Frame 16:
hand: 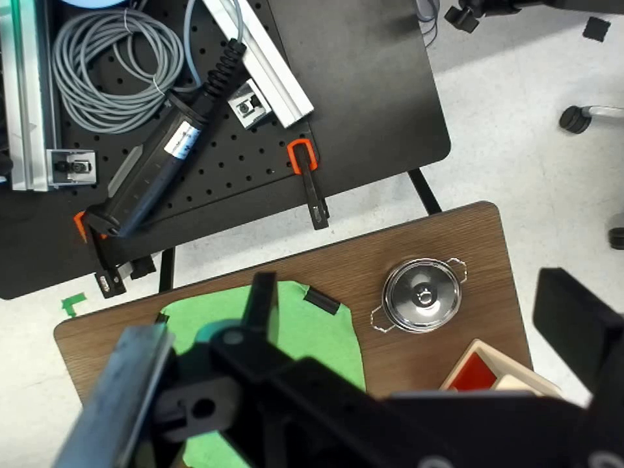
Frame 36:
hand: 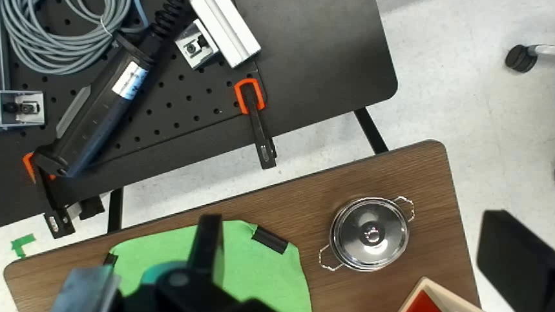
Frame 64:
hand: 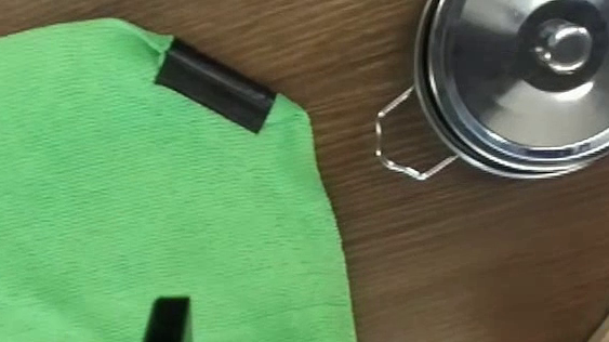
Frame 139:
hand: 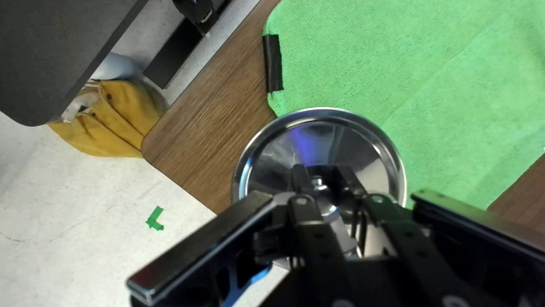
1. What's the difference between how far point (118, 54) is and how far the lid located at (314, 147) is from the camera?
Around 650 millimeters deeper.
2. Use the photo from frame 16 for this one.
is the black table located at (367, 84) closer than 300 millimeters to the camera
No.
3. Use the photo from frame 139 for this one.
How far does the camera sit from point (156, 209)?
Its depth is about 969 millimeters.
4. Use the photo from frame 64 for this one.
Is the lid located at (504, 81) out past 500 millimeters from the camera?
No.
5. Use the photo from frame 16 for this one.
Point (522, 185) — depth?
1280 millimeters.
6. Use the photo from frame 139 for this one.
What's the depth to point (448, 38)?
291 millimeters, roughly.
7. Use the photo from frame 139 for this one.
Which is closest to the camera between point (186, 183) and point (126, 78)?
Looks like point (186, 183).
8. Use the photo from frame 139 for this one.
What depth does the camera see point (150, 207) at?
I'd estimate 962 millimeters.
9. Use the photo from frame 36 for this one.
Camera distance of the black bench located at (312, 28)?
Around 583 millimeters.
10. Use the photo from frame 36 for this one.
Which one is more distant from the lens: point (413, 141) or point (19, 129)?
That's point (413, 141).
